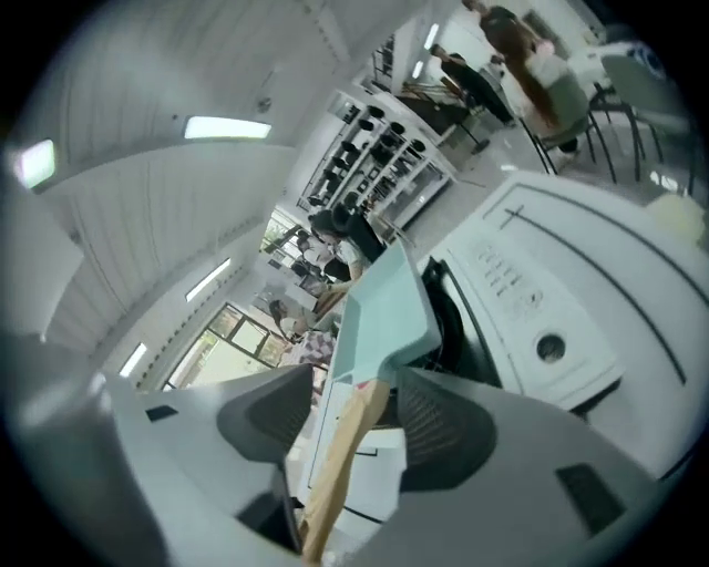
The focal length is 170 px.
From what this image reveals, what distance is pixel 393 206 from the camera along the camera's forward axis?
12.158ft

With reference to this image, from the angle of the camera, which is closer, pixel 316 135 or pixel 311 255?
pixel 311 255

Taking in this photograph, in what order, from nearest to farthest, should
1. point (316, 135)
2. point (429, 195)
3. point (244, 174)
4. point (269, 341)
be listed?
point (244, 174) < point (429, 195) < point (269, 341) < point (316, 135)

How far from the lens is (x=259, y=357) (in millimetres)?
3607

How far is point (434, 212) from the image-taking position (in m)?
2.486

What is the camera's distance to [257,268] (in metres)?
4.427

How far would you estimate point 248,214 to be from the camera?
300.7 cm

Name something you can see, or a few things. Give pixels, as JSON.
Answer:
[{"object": "pan", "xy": [383, 310]}, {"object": "handle", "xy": [342, 454]}]

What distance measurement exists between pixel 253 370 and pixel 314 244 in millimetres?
3308

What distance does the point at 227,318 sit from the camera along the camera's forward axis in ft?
11.671

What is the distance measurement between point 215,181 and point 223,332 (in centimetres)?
338.5

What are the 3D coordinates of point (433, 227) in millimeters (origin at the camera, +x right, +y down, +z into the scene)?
(1151, -818, 2279)

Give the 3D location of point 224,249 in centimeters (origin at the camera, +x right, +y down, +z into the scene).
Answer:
(-254.5, -63.2, 268.5)

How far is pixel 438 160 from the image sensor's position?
2.320 m

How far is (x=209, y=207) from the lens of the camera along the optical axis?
1847 mm

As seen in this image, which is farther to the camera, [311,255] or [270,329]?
[270,329]

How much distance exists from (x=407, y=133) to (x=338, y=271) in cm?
260.9

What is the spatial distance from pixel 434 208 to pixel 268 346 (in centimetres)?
484.7
